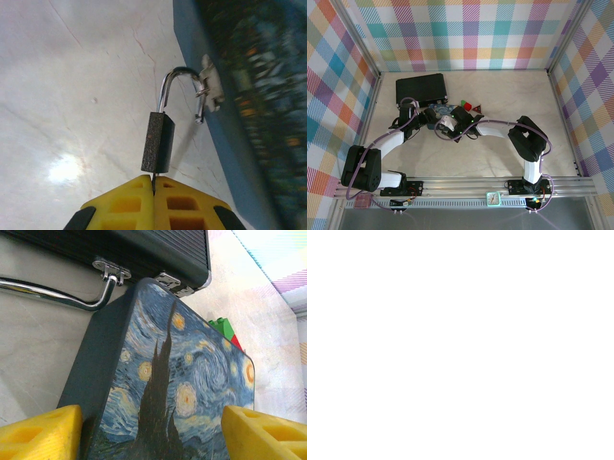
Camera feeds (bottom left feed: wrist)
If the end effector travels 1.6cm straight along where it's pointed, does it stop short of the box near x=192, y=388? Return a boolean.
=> true
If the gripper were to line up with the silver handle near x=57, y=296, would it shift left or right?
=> left
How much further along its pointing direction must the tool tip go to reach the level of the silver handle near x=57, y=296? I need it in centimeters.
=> 8.1
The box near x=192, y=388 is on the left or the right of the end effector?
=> right
